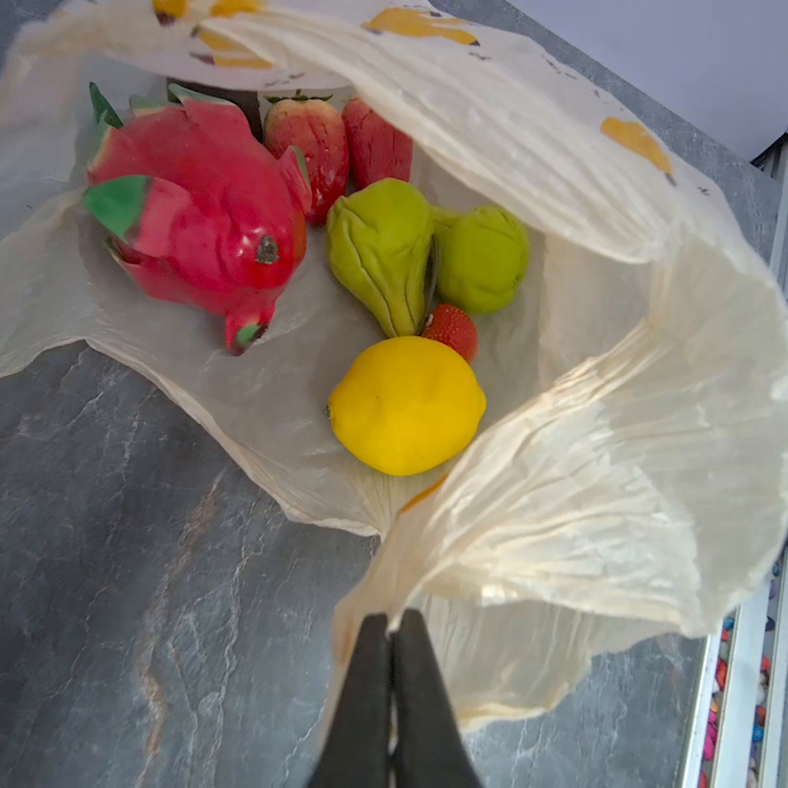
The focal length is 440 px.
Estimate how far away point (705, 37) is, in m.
0.430
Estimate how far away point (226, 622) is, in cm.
22.5
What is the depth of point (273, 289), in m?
0.219
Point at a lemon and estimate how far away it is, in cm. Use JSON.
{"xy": [406, 406], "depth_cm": 22.2}
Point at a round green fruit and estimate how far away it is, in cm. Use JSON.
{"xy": [482, 259], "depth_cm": 26.8}
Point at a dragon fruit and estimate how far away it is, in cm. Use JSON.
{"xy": [194, 225], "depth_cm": 18.8}
